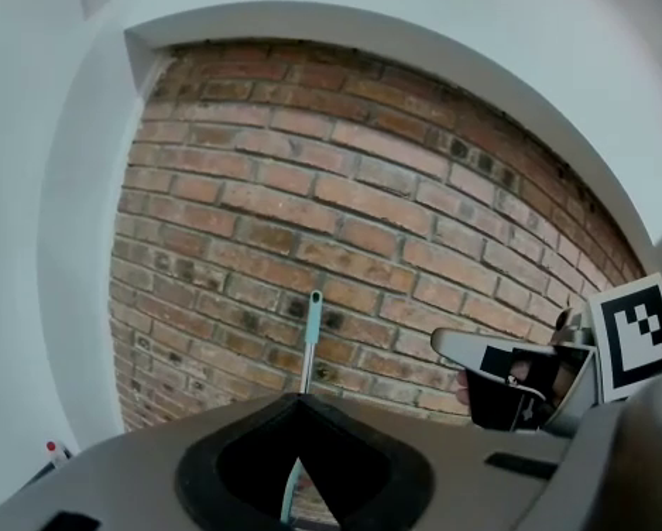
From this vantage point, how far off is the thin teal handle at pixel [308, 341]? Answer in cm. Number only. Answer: 40.8
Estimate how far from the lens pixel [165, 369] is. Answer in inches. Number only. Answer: 15.9
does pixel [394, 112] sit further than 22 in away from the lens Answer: No.
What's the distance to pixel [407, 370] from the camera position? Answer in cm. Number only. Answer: 42.3
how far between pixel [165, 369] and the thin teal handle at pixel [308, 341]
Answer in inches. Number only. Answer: 15.4
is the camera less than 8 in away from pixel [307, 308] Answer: No.
